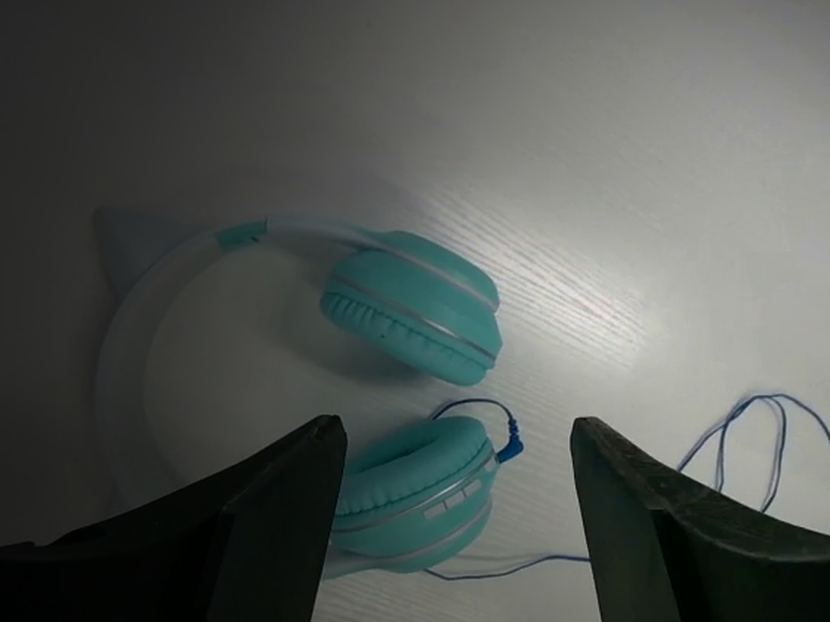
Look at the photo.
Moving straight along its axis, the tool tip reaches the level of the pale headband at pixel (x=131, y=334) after 10 centimeters.
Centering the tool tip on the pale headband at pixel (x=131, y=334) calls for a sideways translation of 16 centimeters left.
